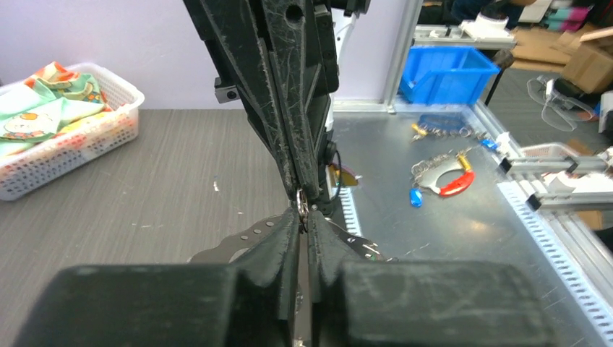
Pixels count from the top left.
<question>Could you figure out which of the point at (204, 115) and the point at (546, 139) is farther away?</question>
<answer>The point at (546, 139).</answer>
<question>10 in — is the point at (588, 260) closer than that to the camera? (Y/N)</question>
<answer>N.</answer>
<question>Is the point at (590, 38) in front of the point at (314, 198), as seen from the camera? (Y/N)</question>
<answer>N.</answer>
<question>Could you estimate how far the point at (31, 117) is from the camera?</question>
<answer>Approx. 25.1 in.</answer>
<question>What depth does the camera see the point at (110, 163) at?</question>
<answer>Approx. 26.6 in.</answer>
